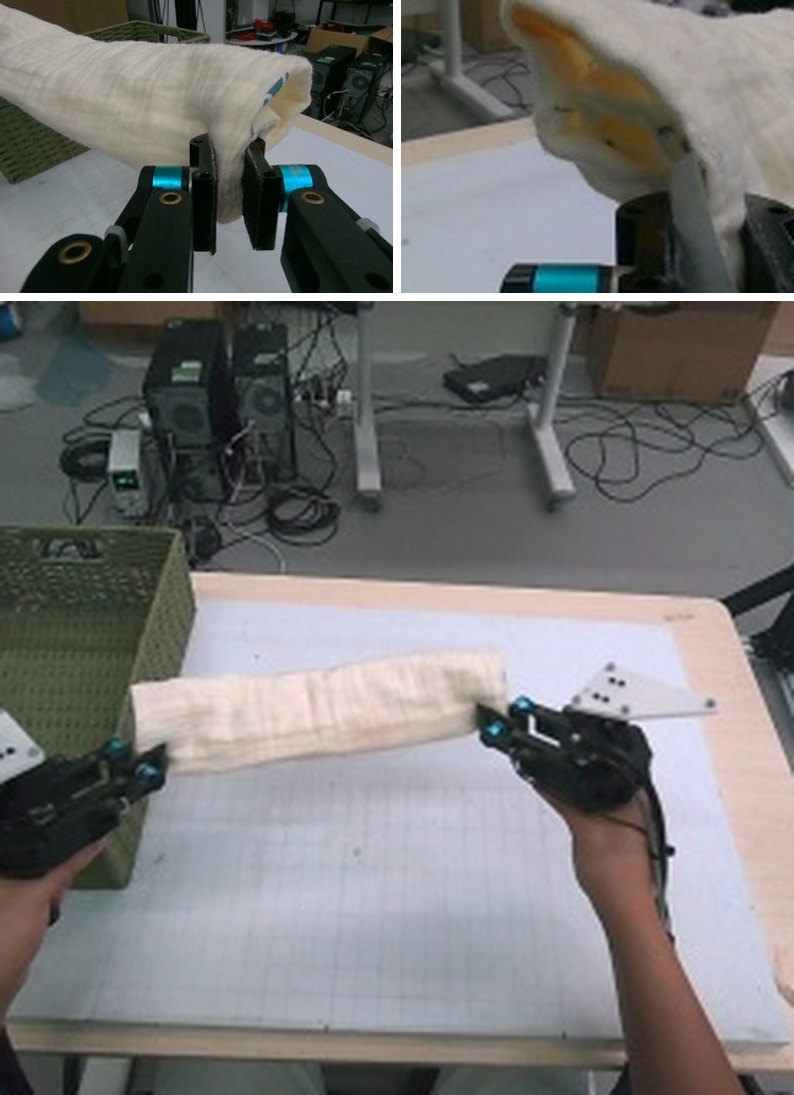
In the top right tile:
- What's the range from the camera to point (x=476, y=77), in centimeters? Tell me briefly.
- The camera is separated from point (x=476, y=77) by 226.1 centimeters.
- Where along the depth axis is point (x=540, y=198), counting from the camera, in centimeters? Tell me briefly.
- Seen from the camera, point (x=540, y=198) lies at a depth of 44.1 centimeters.
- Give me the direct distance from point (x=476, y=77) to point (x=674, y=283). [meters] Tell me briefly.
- The 3D distance between point (x=476, y=77) and point (x=674, y=283) comes to 2.240 meters.
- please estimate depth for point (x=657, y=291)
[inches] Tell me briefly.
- In this image, the depth of point (x=657, y=291) is roughly 3.0 inches.
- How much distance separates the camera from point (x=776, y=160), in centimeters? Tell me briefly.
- Point (x=776, y=160) appears at a camera distance of 15.1 centimeters.
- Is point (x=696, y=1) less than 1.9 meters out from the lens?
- Nope.
